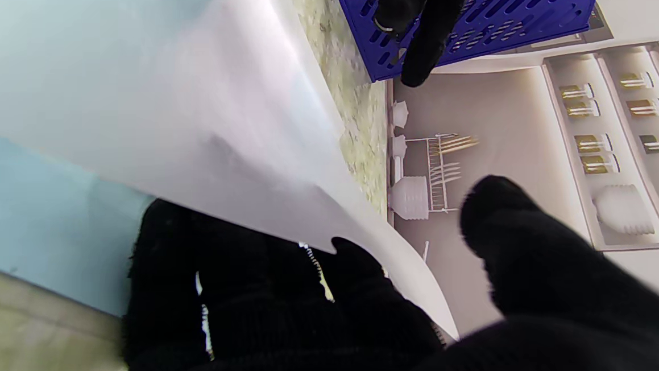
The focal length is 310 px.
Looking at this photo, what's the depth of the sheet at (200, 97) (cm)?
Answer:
13.4 centimetres
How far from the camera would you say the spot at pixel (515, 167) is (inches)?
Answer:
24.9 inches
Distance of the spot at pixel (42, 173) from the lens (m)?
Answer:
0.088 metres
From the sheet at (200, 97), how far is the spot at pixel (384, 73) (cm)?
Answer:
43.7 centimetres
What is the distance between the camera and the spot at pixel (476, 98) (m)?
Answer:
0.765 metres
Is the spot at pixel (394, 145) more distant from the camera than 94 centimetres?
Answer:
no
